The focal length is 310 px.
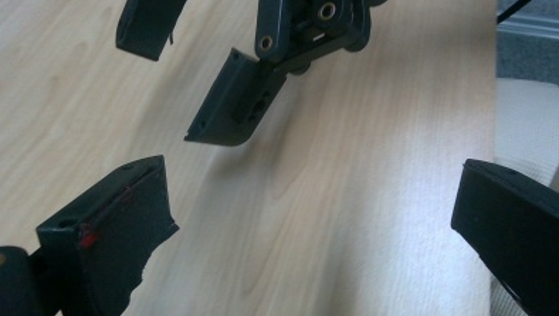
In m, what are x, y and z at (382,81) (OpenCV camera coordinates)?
(0.078, -0.058, 0.232)

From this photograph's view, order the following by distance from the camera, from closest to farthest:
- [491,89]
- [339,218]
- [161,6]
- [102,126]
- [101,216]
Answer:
[101,216] < [161,6] < [339,218] < [491,89] < [102,126]

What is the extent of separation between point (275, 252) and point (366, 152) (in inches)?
3.50

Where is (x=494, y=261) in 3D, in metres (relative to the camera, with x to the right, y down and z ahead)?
(0.055, 0.027, 0.078)

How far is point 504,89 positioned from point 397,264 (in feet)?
0.52

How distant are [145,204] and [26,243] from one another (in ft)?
0.61

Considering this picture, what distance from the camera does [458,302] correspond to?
6.34 inches

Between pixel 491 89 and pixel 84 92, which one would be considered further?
pixel 84 92

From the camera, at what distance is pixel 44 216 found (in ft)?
0.69

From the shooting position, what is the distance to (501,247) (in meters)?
0.07

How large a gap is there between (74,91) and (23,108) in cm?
4.4

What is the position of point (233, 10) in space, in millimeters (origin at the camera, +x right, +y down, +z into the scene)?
(-43, -137, 287)

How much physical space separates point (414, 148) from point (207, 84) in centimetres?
16.4

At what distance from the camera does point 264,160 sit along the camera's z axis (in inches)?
8.35

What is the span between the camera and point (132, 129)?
23.7 centimetres

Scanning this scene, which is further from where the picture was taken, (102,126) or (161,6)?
(102,126)

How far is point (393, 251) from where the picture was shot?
176 millimetres

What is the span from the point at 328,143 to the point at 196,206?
0.10 metres

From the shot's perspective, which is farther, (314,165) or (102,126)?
(102,126)

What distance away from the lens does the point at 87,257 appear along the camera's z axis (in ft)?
0.20

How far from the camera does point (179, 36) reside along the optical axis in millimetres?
279

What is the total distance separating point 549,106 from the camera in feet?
0.71

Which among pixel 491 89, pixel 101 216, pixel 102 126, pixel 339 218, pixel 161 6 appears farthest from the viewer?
pixel 102 126
